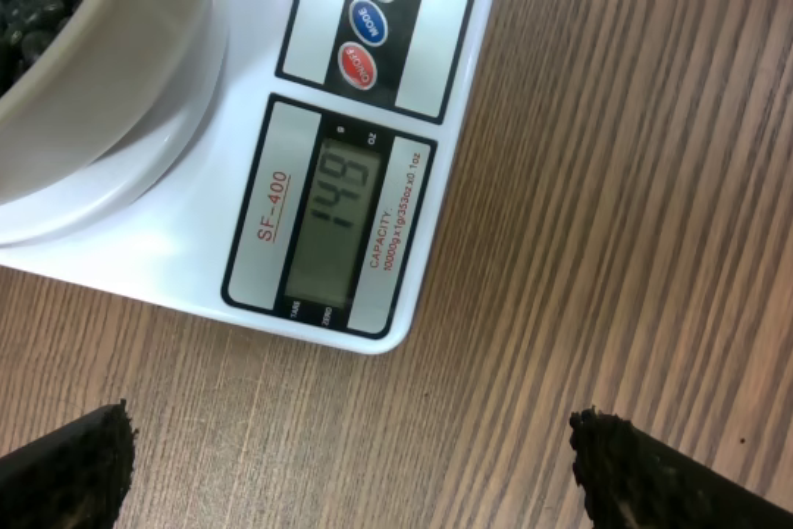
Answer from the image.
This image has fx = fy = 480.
Relative to the gripper, how far over to the left or right is the scale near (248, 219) in meters?
left 0.04
In the wrist cam view, is the scale up or down from where the gripper points, and by how much in meters?
up 0.02
What about the display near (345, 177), within 0.06 m of the jaw tips? (yes/no)
no
